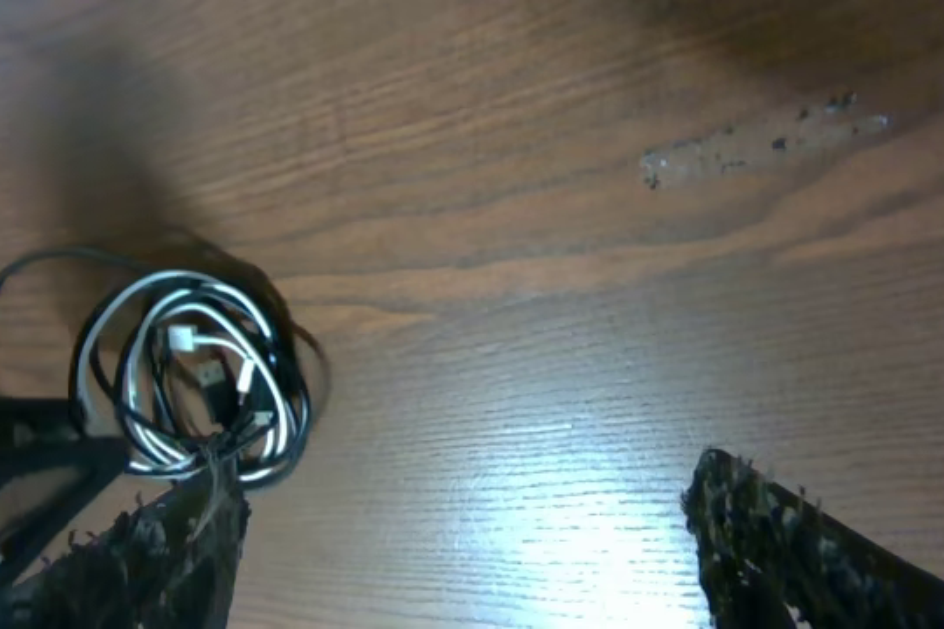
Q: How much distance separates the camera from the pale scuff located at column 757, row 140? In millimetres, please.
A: 208
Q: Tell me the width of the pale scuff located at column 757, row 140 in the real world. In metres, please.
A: 0.019
